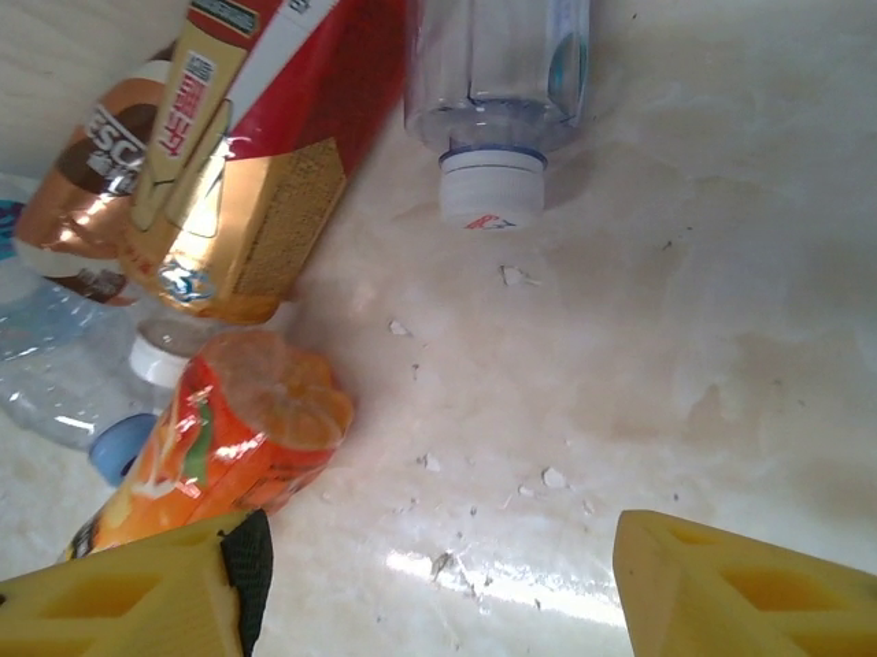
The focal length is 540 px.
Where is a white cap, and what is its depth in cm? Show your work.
Location: (491, 185)
Edges: (441, 189), (543, 189)
Span in the image = 543 − 441 = 102 px
Real span ≈ 3.0 cm
Depth = focal length × real span / span in the image = 540 × 3.0 / 102 = 15.9 cm
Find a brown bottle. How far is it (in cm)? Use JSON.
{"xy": [71, 225], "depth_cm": 22.2}
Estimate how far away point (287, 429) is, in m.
0.179
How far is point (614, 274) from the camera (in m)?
0.177
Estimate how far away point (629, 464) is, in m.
0.175
